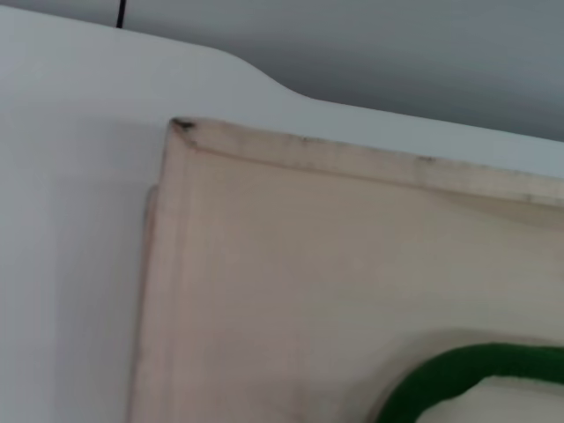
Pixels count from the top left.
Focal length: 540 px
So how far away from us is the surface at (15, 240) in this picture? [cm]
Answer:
That's 24.5 cm.
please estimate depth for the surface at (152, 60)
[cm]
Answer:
Somewhere near 30.2 cm.
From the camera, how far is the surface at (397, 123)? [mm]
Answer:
Roughly 342 mm.
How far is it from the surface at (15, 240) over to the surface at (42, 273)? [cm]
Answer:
Approximately 2.0 cm.
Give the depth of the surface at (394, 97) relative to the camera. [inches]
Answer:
Roughly 15.4 in.
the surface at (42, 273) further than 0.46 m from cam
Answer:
no
